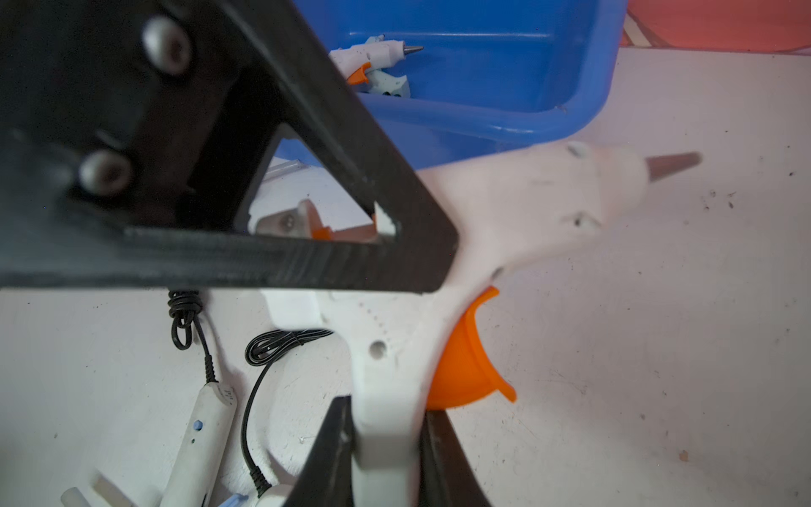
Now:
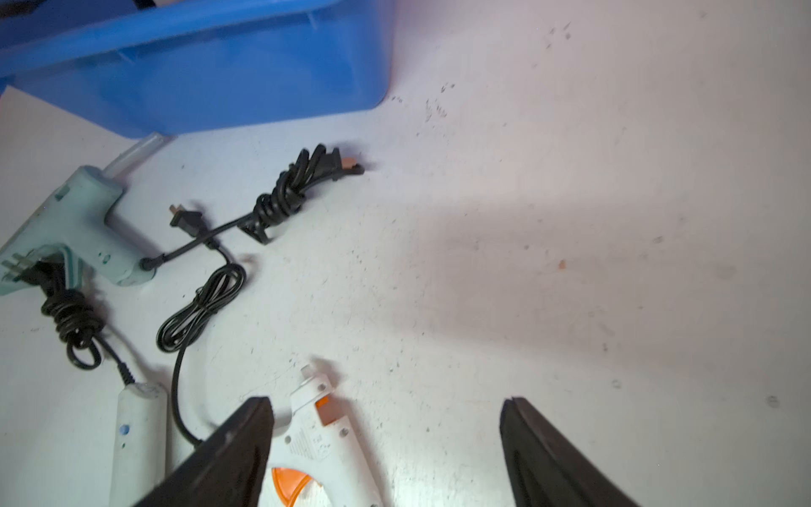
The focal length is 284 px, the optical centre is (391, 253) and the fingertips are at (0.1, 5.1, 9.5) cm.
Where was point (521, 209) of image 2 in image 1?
[644, 372]
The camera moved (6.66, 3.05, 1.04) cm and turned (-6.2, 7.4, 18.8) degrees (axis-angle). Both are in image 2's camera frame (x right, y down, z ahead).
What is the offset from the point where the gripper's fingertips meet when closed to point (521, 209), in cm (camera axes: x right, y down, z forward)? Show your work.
Same point in image 1: (644, 372)
Lens distortion: small
With the camera's turn undone = (644, 372) rotated by (6.2, -7.4, -18.8) degrees = (597, 257)
Disparity in x = 597 - 521 = 76 px
Pixels from centre = 597 - 391 = 206 px
Depth = (focal length * move right - pixels from centre * move ahead) / disparity = (284 * 6.66 - 206 * 1.04) / 76 = (1891.44 - 214.24) / 76 = 1677.2 / 76 = 22.1 cm
Right of the camera ~ 10.1 cm
Down from the camera ~ -3.1 cm
Offset = (right, down, depth) - fingertips = (10.1, -3.1, 22.1) - (0.1, 5.1, 9.5) = (10.0, -8.2, 12.6) cm
Is that point where the fingertips would close? no
